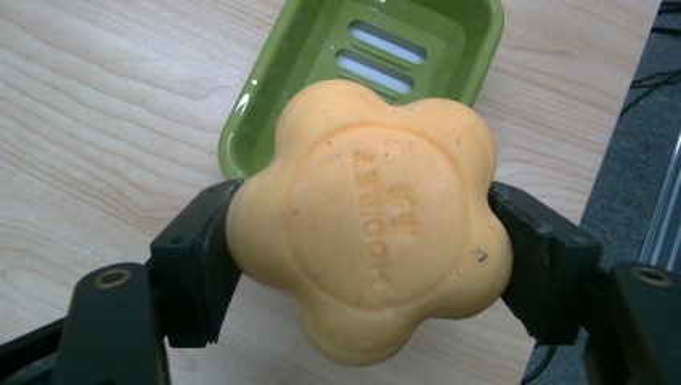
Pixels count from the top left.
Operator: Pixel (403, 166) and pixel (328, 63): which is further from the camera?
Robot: Pixel (328, 63).
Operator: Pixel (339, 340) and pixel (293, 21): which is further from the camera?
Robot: Pixel (293, 21).
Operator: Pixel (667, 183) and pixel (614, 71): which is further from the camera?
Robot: Pixel (667, 183).
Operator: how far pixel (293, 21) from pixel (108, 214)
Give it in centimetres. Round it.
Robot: Roughly 13 cm.
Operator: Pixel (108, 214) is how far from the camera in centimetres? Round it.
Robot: Roughly 17 cm.
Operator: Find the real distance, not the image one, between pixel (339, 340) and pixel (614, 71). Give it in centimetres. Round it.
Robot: Roughly 22 cm.
